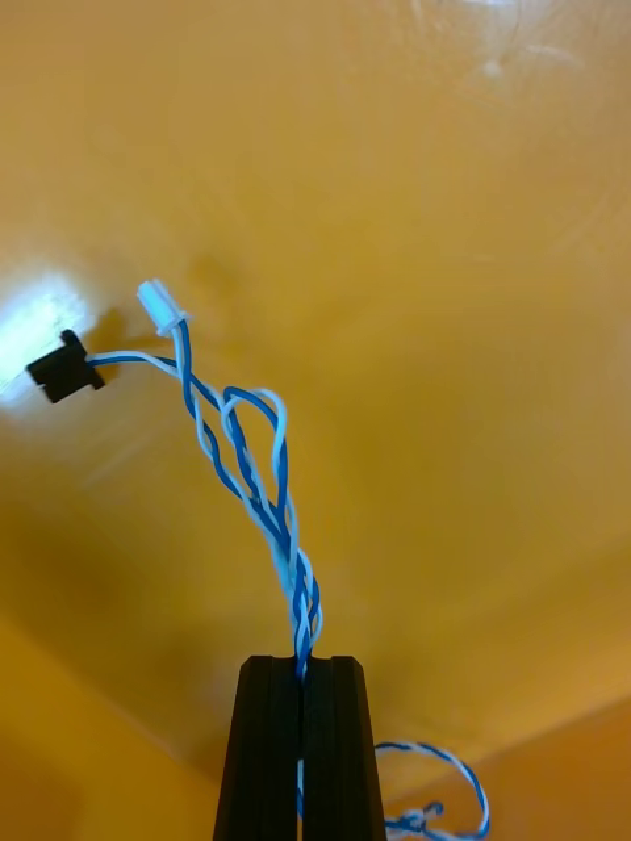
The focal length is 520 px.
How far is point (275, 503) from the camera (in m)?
0.12
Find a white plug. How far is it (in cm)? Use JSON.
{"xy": [161, 304], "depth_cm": 9.3}
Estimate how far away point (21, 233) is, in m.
0.09
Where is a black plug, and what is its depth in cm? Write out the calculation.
Position in the image: (62, 368)
Endpoints: (39, 384), (85, 357)
Apparent size = sqrt((85 - 39)^2 + (384 - 357)^2) = 53 px
Physical size ≈ 1.0 cm
Distance from the camera = focal length * physical size / apparent size = 520 * 1.0 / 53 = 9.8 cm
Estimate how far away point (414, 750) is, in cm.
15.0
